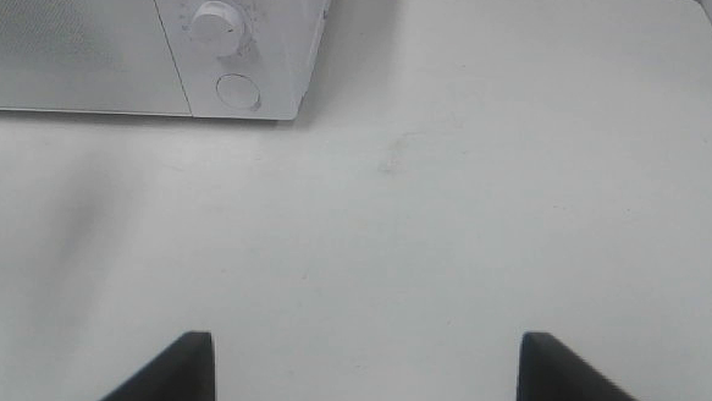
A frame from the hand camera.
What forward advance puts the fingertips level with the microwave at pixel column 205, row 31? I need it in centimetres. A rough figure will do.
37
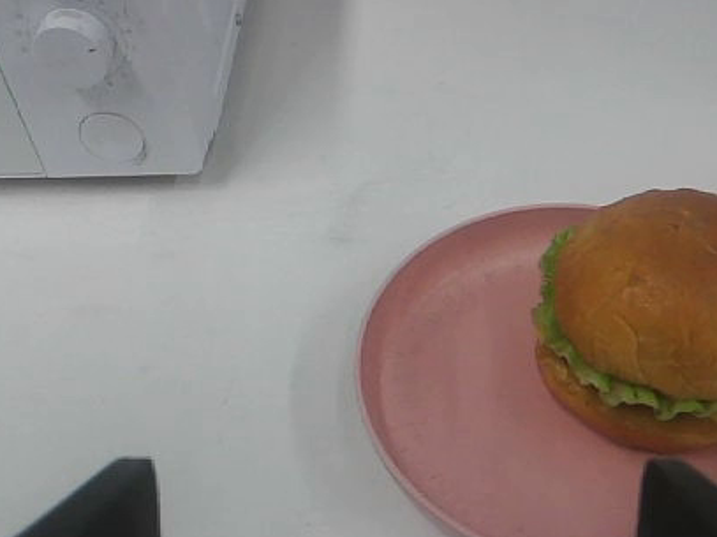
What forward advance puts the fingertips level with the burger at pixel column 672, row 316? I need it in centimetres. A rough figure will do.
21
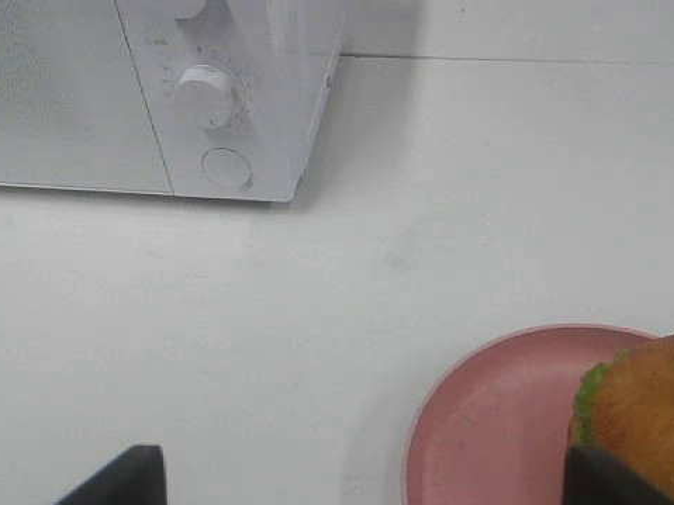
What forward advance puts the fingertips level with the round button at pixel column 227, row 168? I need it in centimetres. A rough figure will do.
42
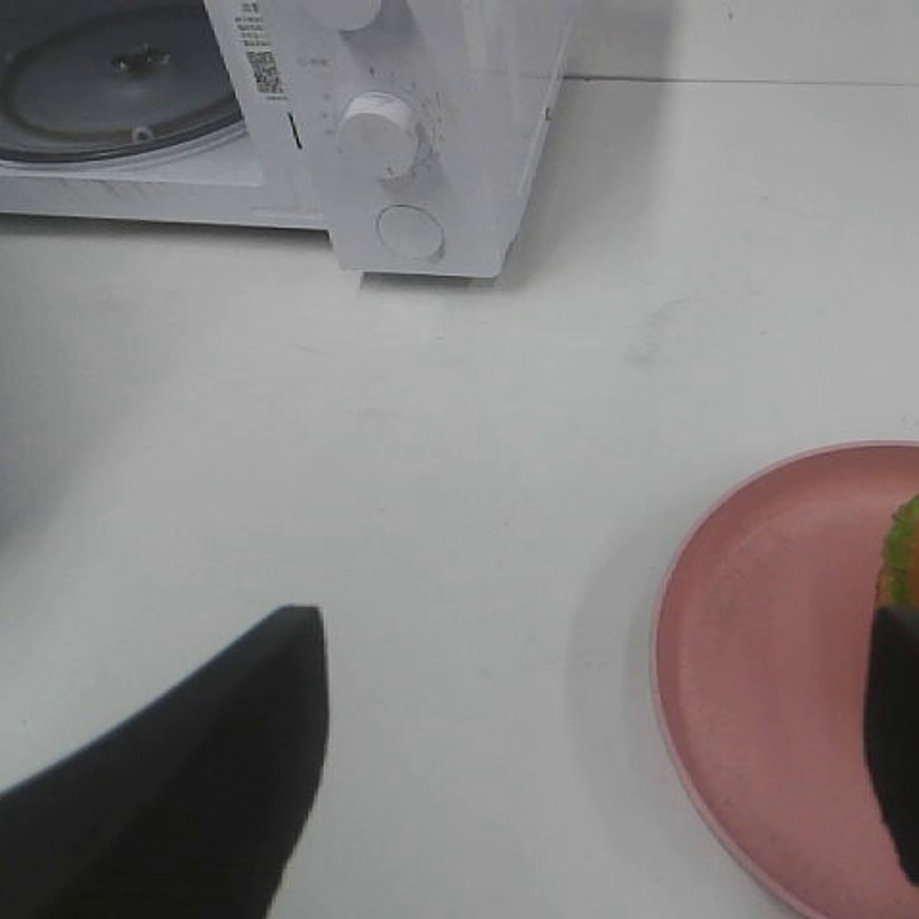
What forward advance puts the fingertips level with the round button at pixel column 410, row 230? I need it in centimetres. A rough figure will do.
41
